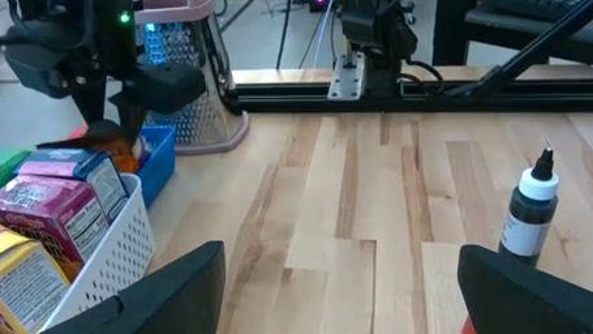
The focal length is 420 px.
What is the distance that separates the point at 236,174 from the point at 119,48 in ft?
0.73

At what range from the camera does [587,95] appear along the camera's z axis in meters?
0.61

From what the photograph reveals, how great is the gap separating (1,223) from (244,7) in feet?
14.19

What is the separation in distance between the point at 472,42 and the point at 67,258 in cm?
85.1

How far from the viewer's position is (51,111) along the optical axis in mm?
2823

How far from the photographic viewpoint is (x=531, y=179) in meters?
0.34

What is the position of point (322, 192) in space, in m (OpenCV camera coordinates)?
(0.031, 0.030, 0.500)

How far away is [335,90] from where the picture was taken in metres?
0.67

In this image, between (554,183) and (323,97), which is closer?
(554,183)

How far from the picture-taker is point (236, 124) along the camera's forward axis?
63.2cm

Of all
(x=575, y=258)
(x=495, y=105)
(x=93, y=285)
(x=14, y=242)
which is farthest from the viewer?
(x=495, y=105)

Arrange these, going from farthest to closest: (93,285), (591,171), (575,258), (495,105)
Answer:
(495,105) → (591,171) → (575,258) → (93,285)

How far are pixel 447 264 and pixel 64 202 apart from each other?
0.33 m

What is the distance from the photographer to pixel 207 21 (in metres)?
0.55

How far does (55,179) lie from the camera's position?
1.073ft

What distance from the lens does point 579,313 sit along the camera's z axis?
6.6 centimetres

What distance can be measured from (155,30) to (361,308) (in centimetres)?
41.1

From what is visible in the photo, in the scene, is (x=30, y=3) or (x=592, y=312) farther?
(x=30, y=3)

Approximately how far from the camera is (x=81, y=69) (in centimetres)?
34.3

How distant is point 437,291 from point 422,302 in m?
0.02

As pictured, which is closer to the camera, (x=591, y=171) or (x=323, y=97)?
(x=591, y=171)

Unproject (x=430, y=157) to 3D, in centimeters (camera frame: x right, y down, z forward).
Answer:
(17.2, -1.2, 54.0)

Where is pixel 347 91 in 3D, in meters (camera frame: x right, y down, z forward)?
(0.080, -0.117, 0.669)
